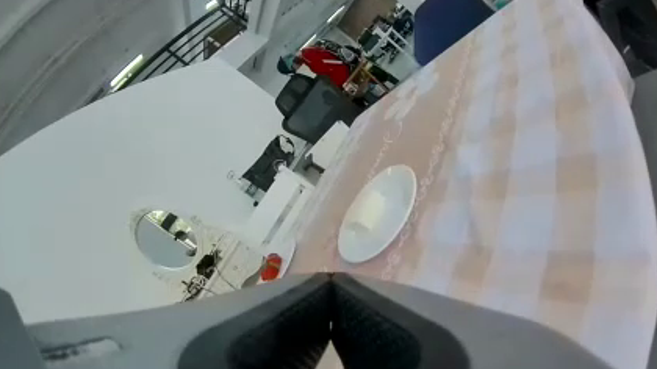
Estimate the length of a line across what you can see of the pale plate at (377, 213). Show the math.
Actual size ~ 14.7 cm
Edges: (344, 258), (410, 170)
Size in pixels = sqrt((410 - 344)**2 + (258 - 170)**2) = 110 px
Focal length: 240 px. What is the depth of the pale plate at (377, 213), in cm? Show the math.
Distance from the camera = focal length * actual size / size in pixels = 240 * 14.7 / 110 = 32.1 cm
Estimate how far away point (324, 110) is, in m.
1.656
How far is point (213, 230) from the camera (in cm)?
171.8
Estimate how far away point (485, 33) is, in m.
0.352
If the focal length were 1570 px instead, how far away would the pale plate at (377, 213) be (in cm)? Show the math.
Distance from the camera = focal length * actual size / size in pixels = 1570 * 14.7 / 110 = 209.8 cm
